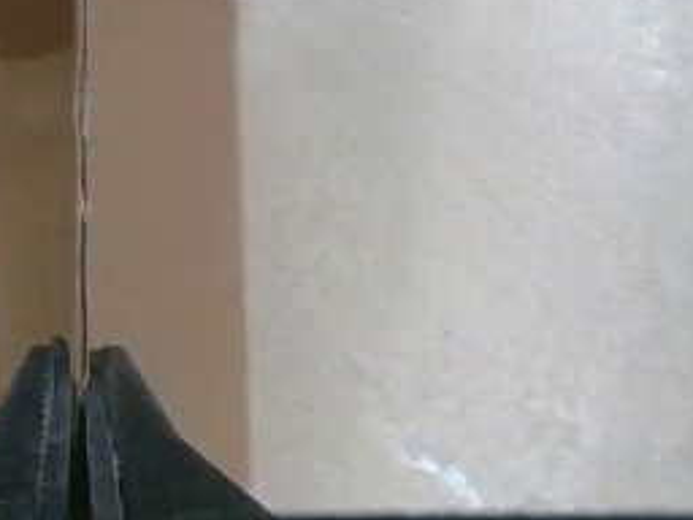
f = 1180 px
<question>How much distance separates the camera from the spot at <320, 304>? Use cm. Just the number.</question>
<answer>31.5</answer>
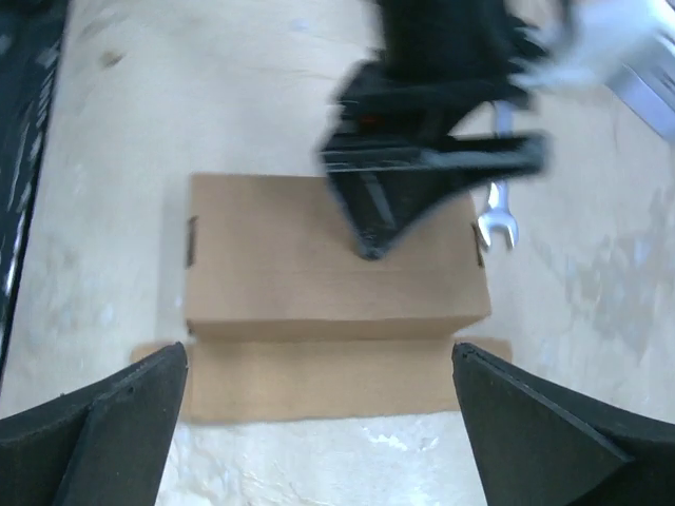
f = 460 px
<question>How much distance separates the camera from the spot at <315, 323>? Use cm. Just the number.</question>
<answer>26.1</answer>
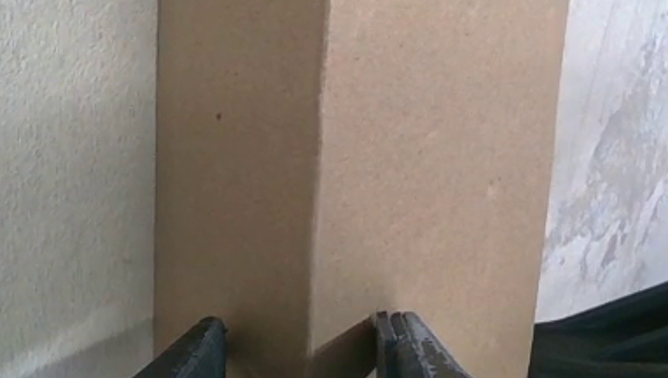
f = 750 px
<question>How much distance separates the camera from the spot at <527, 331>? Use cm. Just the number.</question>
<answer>20.0</answer>
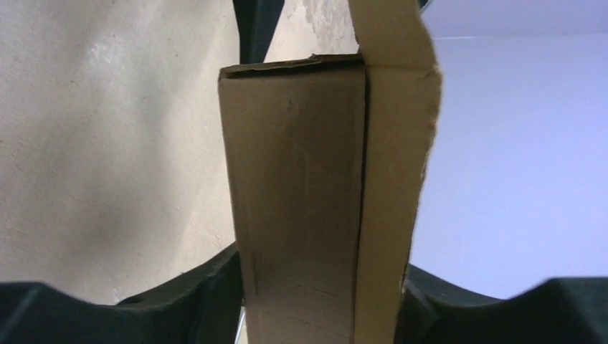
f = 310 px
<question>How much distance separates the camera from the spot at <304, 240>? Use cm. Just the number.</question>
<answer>9.7</answer>
